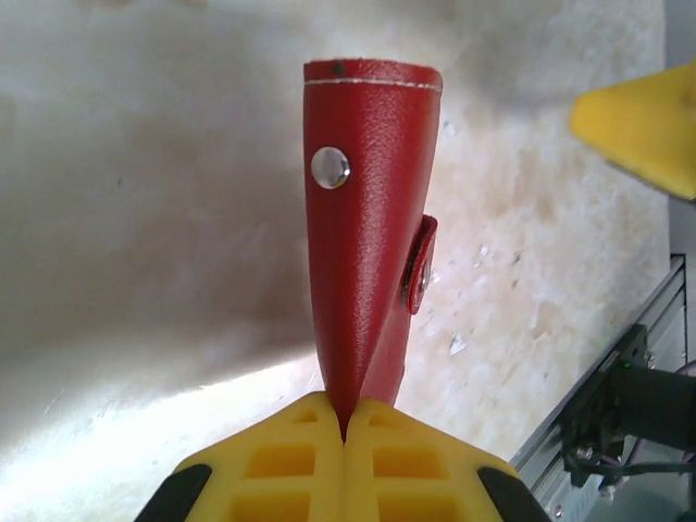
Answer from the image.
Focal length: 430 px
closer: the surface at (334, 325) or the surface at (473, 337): surface at (334, 325)
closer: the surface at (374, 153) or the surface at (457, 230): surface at (374, 153)
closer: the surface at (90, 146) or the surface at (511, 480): surface at (511, 480)
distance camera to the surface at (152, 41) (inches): 5
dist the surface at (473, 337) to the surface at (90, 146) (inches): 8
